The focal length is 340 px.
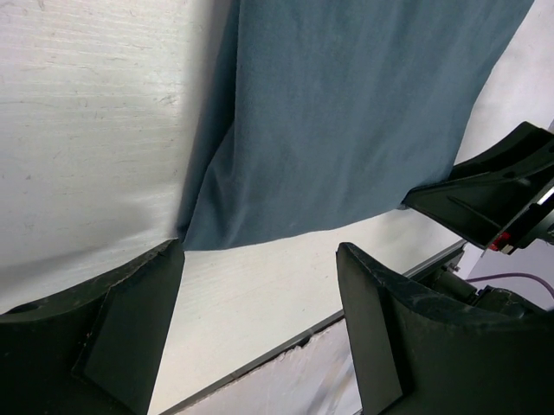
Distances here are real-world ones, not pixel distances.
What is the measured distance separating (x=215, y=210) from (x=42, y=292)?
0.267 feet

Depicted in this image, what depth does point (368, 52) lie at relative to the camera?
169mm

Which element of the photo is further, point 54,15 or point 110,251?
point 110,251

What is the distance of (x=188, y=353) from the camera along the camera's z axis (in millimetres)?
232

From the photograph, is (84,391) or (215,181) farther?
(215,181)

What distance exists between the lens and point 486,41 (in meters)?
0.234

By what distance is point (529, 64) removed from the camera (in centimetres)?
37.1

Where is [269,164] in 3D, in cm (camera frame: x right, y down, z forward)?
(0.0, -2.2, 15.9)

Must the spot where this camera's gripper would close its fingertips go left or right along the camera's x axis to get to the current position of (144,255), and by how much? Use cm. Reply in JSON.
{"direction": "left", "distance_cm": 4.0}

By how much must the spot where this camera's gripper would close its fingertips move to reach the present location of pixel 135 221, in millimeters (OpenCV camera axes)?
(-56, -12, 4)

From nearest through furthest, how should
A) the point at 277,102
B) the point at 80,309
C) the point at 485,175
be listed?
the point at 80,309, the point at 277,102, the point at 485,175

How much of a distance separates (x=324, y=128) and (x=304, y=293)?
17.0 centimetres

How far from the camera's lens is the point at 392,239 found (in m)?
0.370

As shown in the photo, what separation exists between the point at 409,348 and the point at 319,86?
12.3 cm

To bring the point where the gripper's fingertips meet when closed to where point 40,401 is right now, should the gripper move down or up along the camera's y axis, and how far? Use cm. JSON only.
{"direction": "down", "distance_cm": 2.0}

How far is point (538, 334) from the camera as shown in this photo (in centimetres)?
4.1

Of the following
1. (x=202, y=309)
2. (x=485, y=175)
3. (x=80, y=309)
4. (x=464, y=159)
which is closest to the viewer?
(x=80, y=309)

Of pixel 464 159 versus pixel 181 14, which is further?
pixel 464 159

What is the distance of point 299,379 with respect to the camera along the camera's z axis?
404mm

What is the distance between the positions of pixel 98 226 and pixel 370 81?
0.501ft

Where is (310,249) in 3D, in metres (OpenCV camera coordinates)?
(0.031, 0.030, 0.266)

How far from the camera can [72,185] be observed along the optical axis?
128 mm

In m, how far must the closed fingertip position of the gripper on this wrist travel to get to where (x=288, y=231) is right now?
0.052

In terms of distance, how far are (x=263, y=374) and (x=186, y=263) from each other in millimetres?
190

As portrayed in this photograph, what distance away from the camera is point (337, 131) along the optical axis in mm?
183

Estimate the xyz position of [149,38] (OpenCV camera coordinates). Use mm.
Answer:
(-43, -61, 119)

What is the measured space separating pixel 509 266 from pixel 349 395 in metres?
0.451
